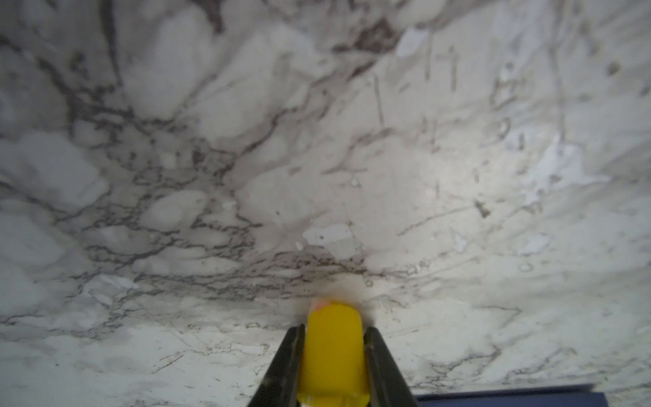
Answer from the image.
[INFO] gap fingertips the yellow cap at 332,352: 22 millimeters
